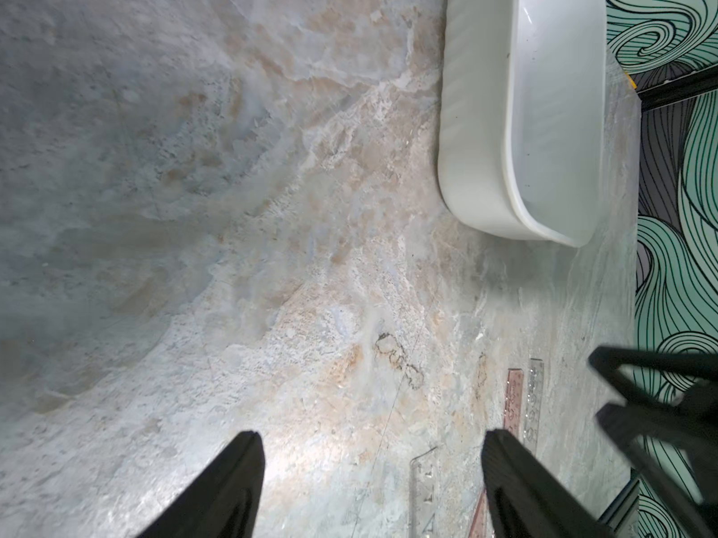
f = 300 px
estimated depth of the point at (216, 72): 5.8 inches
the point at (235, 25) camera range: 6.0 inches
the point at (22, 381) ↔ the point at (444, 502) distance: 10.6 inches
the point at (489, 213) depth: 8.2 inches
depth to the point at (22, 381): 4.4 inches
